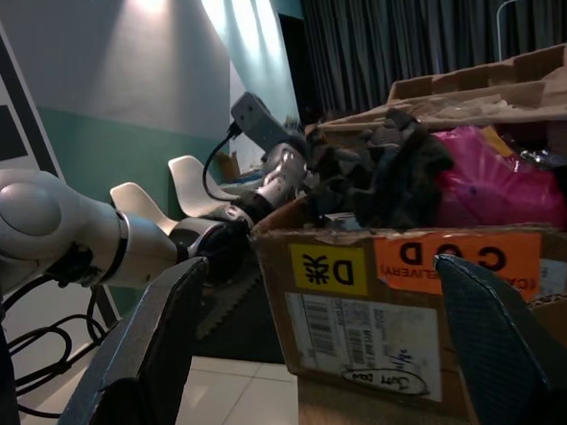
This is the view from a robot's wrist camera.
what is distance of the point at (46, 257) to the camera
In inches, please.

About 11.7 inches.

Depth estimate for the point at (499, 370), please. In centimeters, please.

Around 7.7 centimeters.

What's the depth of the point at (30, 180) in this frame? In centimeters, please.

Maybe 28.9 centimeters.

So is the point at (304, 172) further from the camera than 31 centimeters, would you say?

yep

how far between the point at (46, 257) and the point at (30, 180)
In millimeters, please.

The distance is about 59 millimeters.

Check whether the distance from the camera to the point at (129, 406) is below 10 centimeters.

yep

